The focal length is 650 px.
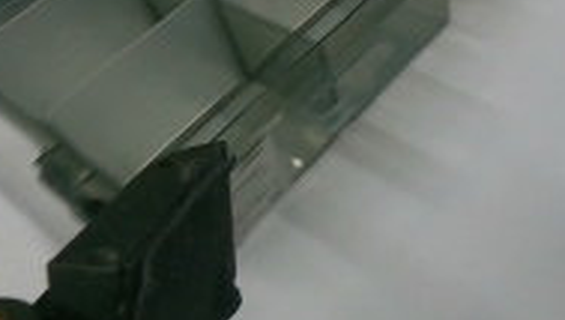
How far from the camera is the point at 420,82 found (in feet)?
0.721

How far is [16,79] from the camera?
0.234 meters

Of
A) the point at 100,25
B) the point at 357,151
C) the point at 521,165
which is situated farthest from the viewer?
the point at 100,25

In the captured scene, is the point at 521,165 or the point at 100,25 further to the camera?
the point at 100,25

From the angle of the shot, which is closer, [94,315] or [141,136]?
[94,315]

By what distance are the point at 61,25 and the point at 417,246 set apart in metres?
0.144

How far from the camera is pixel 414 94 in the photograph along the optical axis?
0.217 metres

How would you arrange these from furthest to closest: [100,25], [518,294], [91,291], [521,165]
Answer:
[100,25] > [521,165] > [518,294] > [91,291]

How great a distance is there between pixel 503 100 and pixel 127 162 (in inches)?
4.85

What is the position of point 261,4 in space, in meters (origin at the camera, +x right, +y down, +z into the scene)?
(-0.006, -0.054, 0.229)

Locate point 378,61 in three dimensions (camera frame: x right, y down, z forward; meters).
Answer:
(0.031, -0.032, 0.207)

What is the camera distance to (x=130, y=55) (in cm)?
20.2

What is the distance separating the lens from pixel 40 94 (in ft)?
0.792

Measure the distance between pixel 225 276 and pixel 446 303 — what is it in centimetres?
9.3

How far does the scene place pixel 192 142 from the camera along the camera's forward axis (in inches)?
8.93

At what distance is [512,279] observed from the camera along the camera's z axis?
0.553 feet

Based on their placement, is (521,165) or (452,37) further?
(452,37)

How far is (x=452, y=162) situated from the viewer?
196 millimetres

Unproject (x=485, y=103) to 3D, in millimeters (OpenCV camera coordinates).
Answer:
(67, -19, 206)

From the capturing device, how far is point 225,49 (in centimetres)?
22.4

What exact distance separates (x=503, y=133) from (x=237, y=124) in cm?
8.4

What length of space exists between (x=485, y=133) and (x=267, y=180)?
0.229 feet

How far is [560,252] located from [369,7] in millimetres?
89
